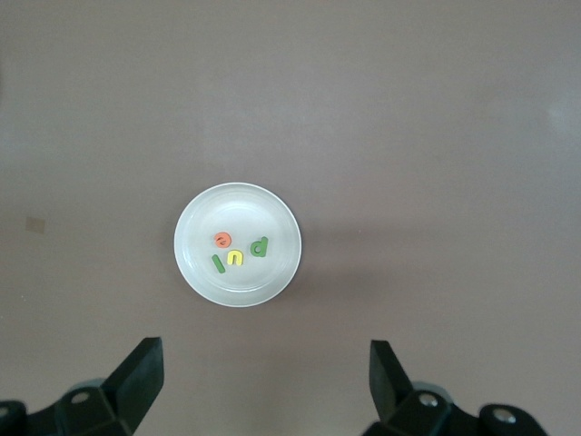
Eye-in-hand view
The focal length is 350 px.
**Question:** For the next grasp on the plate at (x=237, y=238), shift left or shift right?
**Answer:** Left

**Question:** how far ahead along the gripper direction is the plate
Use centimeters.
**Answer:** 40.2 centimetres

